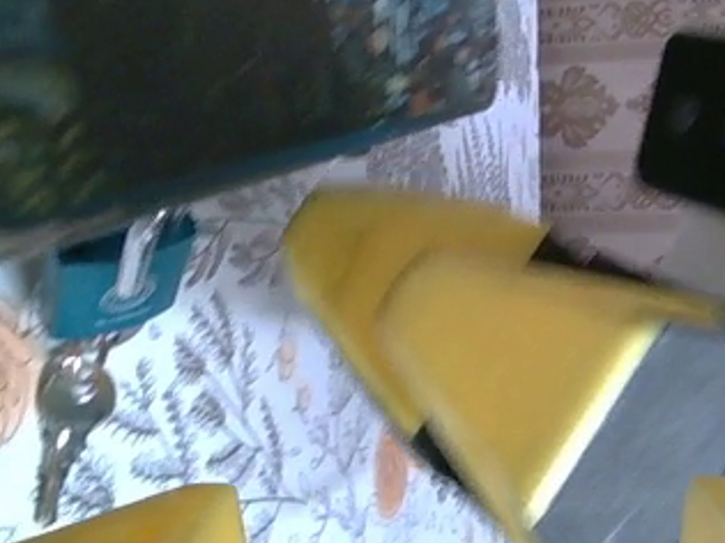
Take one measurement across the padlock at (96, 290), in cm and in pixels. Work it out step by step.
Actual size ~ 2.7 cm
Opposite edges: (44, 310), (190, 254)
Size in pixels = sqrt((190 - 44)**2 + (310 - 254)**2) = 156 px
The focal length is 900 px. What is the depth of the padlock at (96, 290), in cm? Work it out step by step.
Distance = focal length * actual size / size in pixels = 900 * 2.7 / 156 = 15.6 cm
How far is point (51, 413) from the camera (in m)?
0.167
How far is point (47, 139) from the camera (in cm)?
6.1
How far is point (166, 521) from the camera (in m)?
0.080
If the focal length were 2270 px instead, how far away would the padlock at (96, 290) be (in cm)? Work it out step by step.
Distance = focal length * actual size / size in pixels = 2270 * 2.7 / 156 = 39.3 cm
